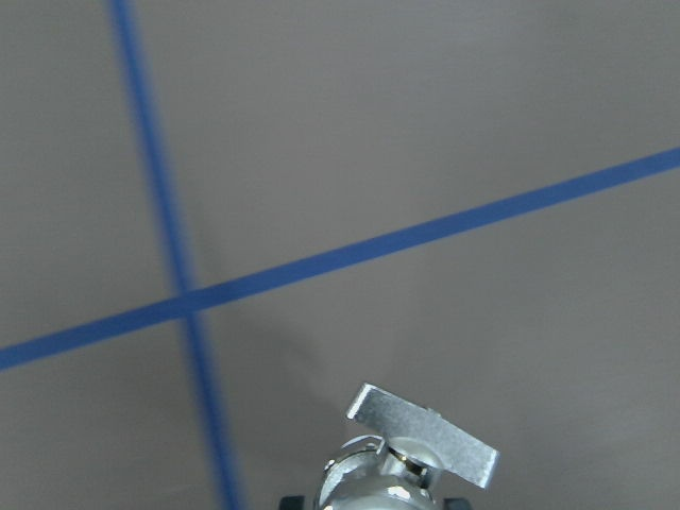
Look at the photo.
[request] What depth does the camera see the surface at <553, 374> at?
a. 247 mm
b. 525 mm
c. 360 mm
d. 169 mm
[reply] a
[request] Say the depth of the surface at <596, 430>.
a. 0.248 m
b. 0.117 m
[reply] a
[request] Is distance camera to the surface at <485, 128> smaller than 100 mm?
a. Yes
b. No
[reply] b
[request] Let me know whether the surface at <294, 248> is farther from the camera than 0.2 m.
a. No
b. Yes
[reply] b
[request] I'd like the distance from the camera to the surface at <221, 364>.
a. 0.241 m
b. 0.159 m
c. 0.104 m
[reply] a
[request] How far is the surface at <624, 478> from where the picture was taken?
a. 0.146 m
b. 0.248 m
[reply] b
